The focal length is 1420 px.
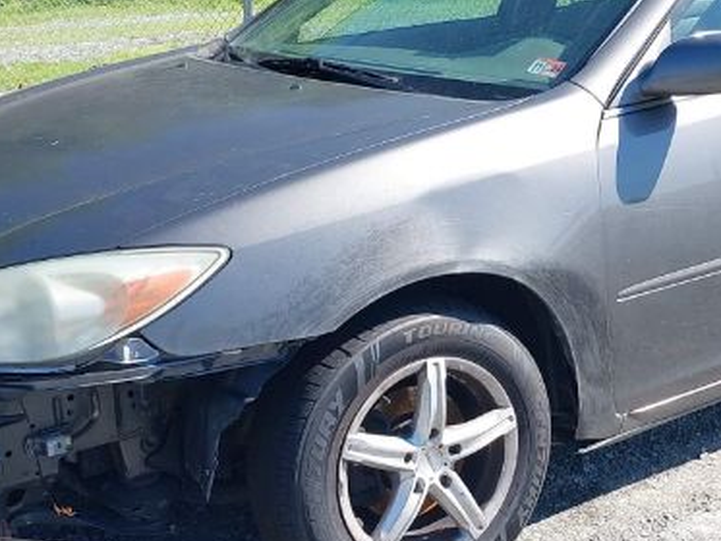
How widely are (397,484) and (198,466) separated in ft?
1.58

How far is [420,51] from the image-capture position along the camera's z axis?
3983 mm

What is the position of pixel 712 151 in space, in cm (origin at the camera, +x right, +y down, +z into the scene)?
(90, -31, 360)

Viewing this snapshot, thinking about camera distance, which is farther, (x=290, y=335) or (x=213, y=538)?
(x=213, y=538)

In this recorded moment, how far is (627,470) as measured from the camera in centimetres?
412

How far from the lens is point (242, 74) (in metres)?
4.08

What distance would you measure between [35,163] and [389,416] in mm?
1063

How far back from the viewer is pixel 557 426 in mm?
3663

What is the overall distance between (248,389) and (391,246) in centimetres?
45

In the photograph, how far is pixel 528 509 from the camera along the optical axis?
3.50 m

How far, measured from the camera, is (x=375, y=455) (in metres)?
3.23

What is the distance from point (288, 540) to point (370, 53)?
152cm

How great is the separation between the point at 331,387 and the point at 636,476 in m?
1.36

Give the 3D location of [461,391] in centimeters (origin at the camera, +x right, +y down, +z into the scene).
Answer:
(24, 29, 339)

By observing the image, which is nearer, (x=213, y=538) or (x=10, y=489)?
(x=10, y=489)

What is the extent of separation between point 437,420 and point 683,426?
4.60 feet

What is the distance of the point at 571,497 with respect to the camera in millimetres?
3972

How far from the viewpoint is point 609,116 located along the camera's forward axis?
3.49 meters

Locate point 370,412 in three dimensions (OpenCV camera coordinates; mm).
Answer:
(23, 328, 3270)

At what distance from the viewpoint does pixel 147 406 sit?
3.20 metres
